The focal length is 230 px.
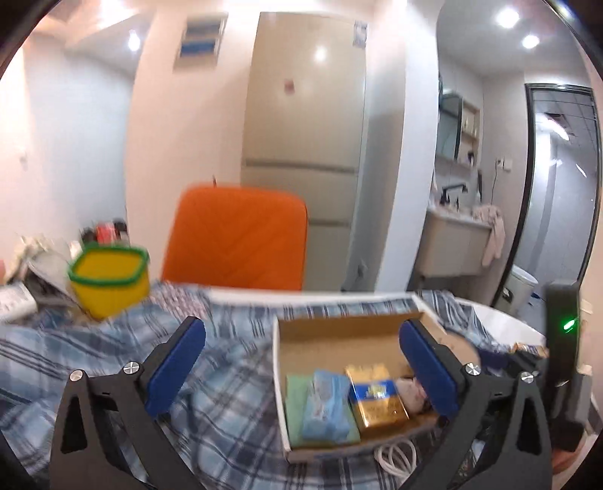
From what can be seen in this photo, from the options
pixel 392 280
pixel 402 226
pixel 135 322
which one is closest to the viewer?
pixel 135 322

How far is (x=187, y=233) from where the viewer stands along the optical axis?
1.692ft

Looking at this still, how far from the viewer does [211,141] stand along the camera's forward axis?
1273mm

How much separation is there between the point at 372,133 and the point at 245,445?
160.7cm

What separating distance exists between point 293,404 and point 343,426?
6.6 cm

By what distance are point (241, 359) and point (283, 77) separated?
1020 millimetres

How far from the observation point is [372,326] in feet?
1.06

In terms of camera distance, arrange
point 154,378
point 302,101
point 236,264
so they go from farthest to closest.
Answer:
point 302,101
point 236,264
point 154,378

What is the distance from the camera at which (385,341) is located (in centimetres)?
32.1

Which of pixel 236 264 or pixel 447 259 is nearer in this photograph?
pixel 236 264

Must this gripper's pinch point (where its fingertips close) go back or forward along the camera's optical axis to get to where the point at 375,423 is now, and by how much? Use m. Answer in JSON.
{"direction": "forward", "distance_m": 0.041}

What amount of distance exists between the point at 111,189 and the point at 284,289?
10.231 ft

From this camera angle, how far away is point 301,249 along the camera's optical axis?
0.45 m

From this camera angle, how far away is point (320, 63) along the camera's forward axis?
77.2cm

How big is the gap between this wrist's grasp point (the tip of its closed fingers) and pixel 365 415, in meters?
0.15

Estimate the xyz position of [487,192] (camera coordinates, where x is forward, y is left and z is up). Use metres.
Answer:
(1.530, -1.684, 0.532)

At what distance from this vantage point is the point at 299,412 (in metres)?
0.20

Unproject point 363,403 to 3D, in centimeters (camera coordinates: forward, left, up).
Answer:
(19.6, -6.6, -15.7)

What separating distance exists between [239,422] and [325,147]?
98.4 centimetres

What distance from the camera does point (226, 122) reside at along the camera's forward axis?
124.1 centimetres

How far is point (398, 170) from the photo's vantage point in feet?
3.56

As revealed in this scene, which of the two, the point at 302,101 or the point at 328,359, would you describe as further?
the point at 302,101

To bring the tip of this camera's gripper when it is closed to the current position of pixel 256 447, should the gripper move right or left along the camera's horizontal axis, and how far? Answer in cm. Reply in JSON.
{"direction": "left", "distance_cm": 4.2}

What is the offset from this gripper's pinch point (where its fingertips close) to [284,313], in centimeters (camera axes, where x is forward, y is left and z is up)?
(24.2, 2.6, -6.7)

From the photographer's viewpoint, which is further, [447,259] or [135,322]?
[447,259]

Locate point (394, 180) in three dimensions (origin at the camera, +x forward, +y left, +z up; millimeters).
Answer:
(1133, -505, 382)

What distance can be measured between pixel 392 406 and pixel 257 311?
247 millimetres
